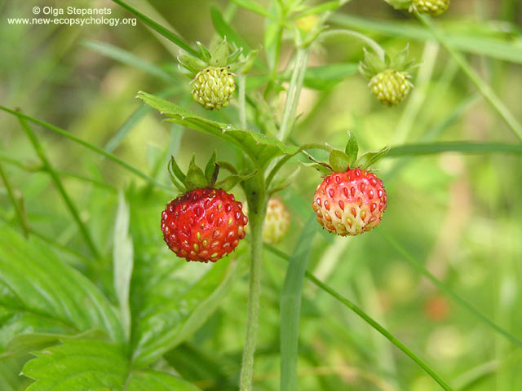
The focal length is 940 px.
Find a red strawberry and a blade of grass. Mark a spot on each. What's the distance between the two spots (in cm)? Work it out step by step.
Red strawberry: pixel (203, 225), depth: about 12.8 cm
Blade of grass: pixel (368, 321), depth: about 13.2 cm
Offset across the image: about 2.7 cm
Depth offset = 13.2 - 12.8 = 0.4 cm
Distance = sqrt(offset across the image^2 + depth offset^2) = sqrt(2.7^2 + 0.4^2) = 2.7 cm
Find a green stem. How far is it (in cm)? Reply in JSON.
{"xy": [59, 187], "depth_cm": 16.5}
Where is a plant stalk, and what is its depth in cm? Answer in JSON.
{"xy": [294, 92], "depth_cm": 14.0}
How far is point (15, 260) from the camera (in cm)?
14.5
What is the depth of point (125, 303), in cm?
15.2
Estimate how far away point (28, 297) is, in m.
0.143
